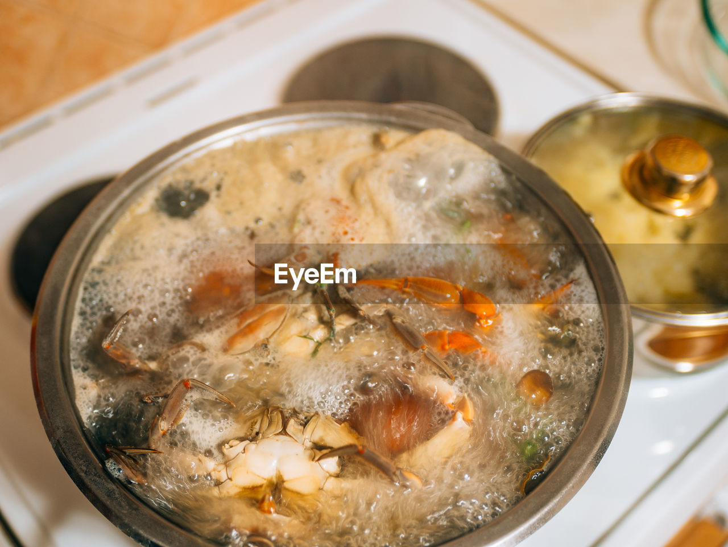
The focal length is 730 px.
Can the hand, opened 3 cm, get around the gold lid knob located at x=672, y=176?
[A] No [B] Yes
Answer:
[A] No
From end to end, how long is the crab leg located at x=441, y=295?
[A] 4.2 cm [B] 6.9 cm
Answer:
[B] 6.9 cm
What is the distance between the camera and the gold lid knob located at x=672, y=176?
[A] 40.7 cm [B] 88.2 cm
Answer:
[A] 40.7 cm
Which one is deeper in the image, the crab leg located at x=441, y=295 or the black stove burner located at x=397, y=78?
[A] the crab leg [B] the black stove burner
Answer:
[B] the black stove burner
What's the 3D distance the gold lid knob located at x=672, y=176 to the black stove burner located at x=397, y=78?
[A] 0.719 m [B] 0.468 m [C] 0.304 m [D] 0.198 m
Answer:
[D] 0.198 m
